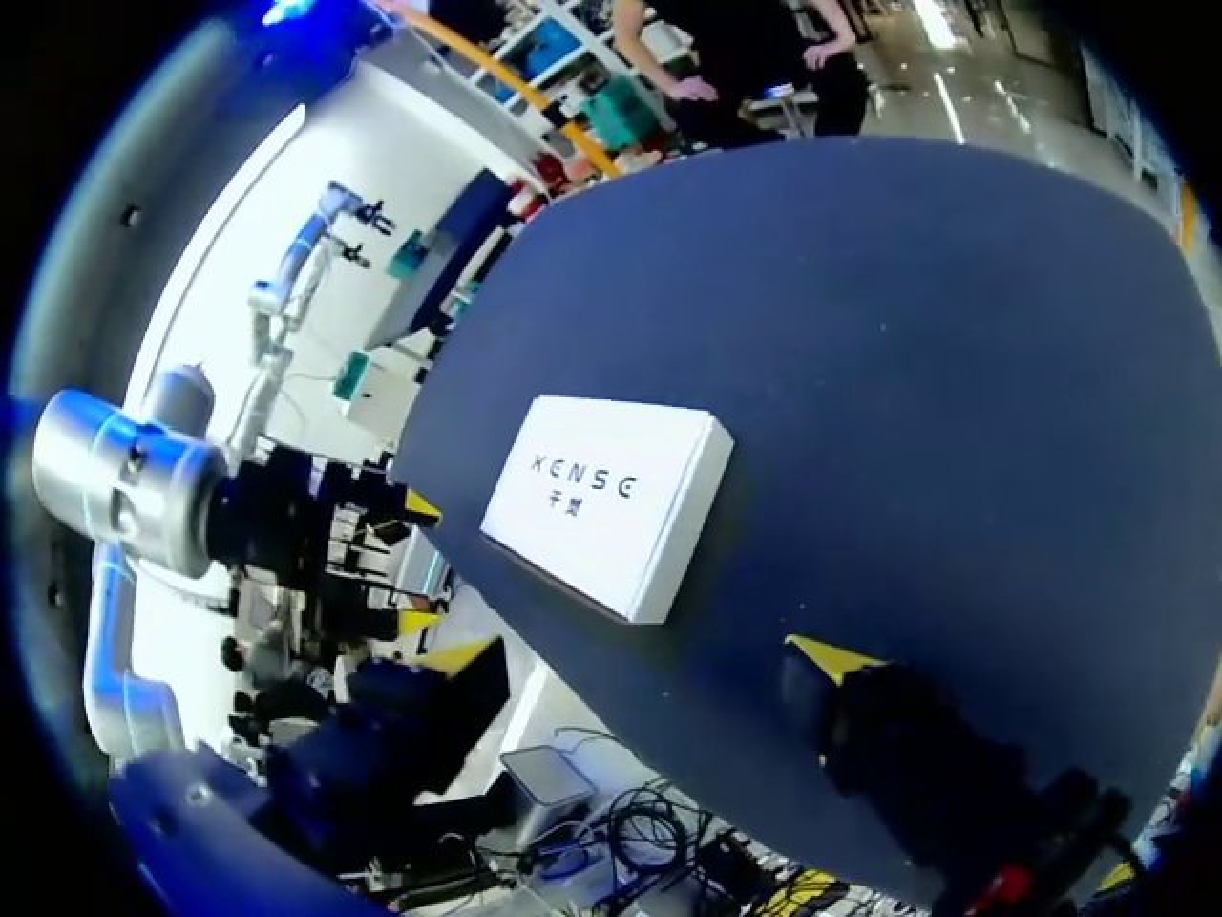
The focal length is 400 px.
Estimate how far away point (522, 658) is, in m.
1.316
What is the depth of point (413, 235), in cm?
159.7
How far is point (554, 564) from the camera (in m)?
0.297
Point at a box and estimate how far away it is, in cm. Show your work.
Location: (608, 499)
Edge pixels: (568, 584), (641, 404)
Apparent size = sqrt((641 - 568)^2 + (584 - 404)^2) = 194 px
Real size ≈ 14.6 cm
Depth = focal length * real size / apparent size = 400 * 14.6 / 194 = 30.1 cm
